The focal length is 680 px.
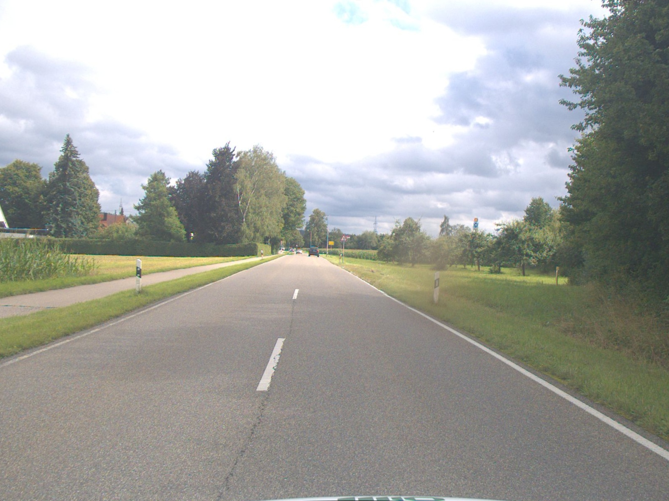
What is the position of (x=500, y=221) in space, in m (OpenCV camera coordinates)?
(18.97, -3.21, 76.50)

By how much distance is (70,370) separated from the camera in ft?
27.6

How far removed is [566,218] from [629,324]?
27.8m

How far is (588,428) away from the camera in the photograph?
5766mm

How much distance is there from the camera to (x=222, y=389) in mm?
7316

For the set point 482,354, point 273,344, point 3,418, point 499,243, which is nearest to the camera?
point 3,418

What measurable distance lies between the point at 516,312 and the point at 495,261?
58.2 metres

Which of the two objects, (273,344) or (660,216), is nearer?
(273,344)

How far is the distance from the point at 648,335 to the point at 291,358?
19.5 feet

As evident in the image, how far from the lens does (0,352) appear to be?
9108 millimetres

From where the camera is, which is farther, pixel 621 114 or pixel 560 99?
pixel 560 99

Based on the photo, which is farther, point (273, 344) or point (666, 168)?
point (666, 168)

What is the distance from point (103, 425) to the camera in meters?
5.90

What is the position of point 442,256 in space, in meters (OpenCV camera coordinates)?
(11.74, 0.65, 73.40)

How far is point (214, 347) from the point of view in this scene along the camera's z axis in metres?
10.1

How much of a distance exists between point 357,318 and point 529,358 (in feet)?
17.6

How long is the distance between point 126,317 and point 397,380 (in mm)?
7982

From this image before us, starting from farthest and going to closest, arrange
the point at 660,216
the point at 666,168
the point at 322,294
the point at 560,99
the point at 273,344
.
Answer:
the point at 322,294, the point at 560,99, the point at 660,216, the point at 666,168, the point at 273,344

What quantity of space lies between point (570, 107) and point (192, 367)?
1332 cm

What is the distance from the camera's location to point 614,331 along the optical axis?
1211cm

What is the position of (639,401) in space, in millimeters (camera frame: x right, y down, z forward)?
(3037, 1440, 6650)

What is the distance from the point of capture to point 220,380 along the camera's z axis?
7.75 meters

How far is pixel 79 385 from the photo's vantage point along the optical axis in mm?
7434
